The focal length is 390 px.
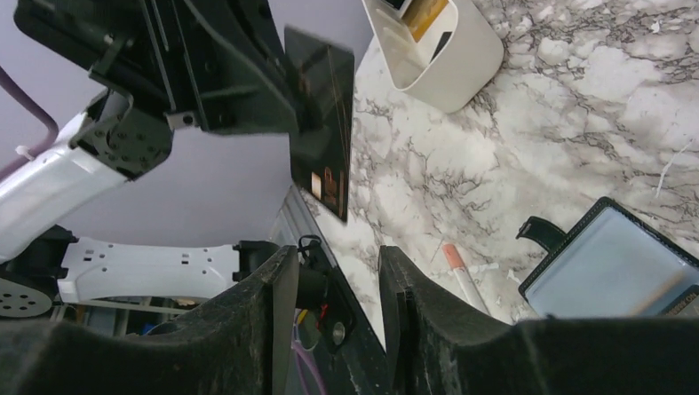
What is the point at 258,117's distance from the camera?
0.697 feet

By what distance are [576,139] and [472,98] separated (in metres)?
0.142

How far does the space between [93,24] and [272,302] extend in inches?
10.44

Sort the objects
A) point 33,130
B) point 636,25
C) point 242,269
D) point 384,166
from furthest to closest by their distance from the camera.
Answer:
point 33,130 > point 384,166 > point 242,269 > point 636,25

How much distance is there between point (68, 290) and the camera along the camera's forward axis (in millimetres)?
423

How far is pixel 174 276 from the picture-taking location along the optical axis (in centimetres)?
47.2

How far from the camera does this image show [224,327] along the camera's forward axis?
0.231ft

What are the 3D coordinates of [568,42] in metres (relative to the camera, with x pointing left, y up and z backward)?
(-0.201, 0.142, -0.348)

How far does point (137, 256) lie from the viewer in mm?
466

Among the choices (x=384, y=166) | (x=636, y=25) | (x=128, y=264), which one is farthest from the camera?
(x=384, y=166)

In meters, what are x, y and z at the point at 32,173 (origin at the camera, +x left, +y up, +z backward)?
(0.270, 0.020, -0.329)

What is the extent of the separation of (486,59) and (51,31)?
0.369m

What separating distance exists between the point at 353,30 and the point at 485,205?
0.467 m

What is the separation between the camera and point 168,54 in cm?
22.8

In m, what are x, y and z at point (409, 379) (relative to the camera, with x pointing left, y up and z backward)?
(-0.012, -0.037, -0.078)

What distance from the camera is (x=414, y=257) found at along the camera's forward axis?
450 millimetres

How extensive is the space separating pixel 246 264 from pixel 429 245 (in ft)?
0.797

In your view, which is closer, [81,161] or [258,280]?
[258,280]

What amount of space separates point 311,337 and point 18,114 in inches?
22.23

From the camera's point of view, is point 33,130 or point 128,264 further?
point 33,130

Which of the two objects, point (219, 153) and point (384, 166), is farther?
point (219, 153)

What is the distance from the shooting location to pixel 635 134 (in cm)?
28.0

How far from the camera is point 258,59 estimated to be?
198mm
